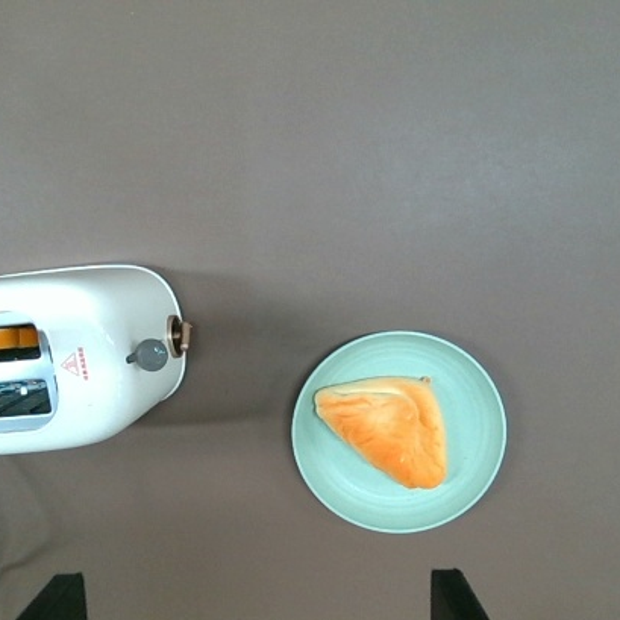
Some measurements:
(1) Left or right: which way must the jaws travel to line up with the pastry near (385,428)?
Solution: right
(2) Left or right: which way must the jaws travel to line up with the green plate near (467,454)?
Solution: right
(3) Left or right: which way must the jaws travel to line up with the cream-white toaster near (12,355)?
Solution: left
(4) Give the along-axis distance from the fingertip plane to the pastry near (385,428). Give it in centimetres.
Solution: 36.4
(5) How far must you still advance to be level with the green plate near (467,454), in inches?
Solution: 15.7
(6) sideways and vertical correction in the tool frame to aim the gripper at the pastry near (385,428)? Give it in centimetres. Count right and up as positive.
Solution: [8.4, -5.0]
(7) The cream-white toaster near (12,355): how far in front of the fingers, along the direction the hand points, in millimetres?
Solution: 280
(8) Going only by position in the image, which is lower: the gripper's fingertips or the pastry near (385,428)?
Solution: the gripper's fingertips
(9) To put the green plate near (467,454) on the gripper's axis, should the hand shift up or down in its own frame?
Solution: down
